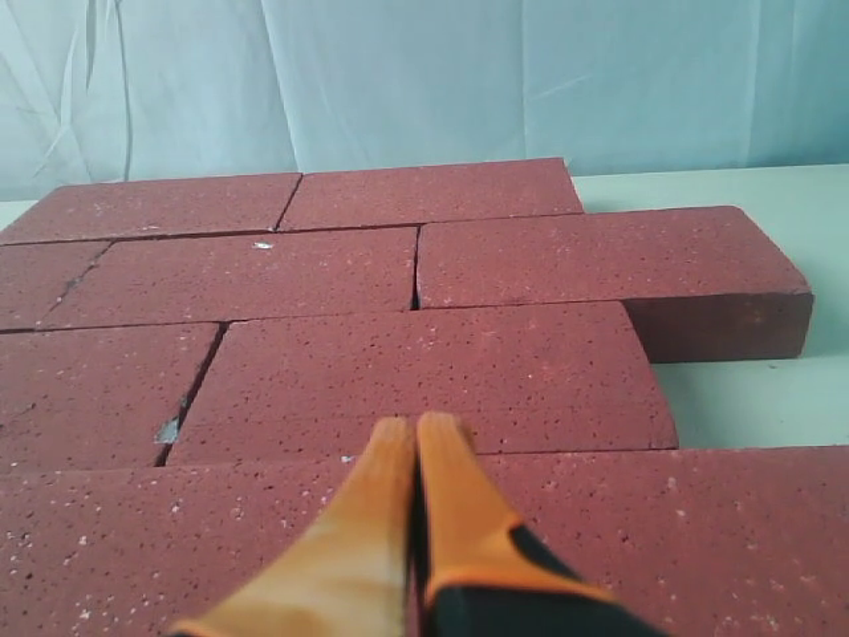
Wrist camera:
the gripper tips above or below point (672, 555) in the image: above
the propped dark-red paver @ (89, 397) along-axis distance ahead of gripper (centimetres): 21
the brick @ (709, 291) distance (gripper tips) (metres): 0.33
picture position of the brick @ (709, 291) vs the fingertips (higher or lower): higher
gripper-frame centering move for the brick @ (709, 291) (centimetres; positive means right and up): 18, -7
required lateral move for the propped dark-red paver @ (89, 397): left
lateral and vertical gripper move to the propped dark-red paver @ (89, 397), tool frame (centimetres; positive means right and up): -18, -11
